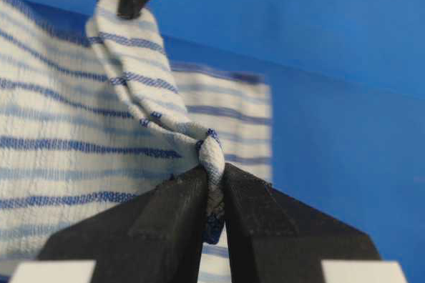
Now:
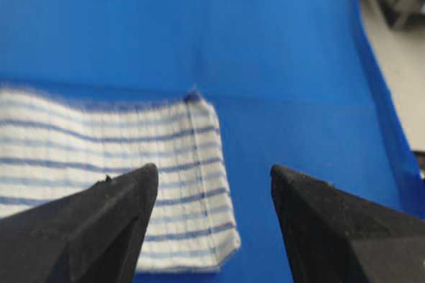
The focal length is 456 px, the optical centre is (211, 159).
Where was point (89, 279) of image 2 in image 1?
on the gripper
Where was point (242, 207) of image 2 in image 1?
hidden
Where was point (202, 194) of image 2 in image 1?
hidden
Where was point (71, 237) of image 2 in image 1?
on the gripper
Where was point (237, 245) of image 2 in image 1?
hidden
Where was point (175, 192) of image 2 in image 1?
hidden
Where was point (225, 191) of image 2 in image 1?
hidden
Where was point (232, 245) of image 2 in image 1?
hidden
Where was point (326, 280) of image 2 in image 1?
on the gripper
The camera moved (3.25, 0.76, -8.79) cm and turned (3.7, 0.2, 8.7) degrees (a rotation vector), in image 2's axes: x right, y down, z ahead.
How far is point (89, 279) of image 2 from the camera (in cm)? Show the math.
Same point in image 1: it moves with the camera, so can't triangulate
Estimated depth ≈ 12.9 cm
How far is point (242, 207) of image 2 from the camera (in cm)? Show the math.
Same point in image 1: hidden, so can't triangulate
Estimated depth ≈ 33.7 cm
